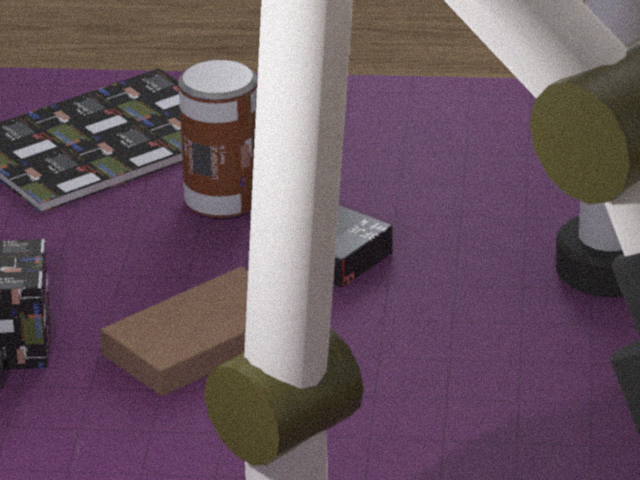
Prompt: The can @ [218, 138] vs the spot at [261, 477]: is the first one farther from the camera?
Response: yes

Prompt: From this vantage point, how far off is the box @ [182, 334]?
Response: about 218 cm

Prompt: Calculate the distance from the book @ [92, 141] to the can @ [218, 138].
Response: about 19 cm

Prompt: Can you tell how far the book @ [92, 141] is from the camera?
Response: about 248 cm

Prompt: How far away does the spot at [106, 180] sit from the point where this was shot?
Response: about 242 cm

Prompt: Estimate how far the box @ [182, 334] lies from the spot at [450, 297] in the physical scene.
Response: about 23 cm

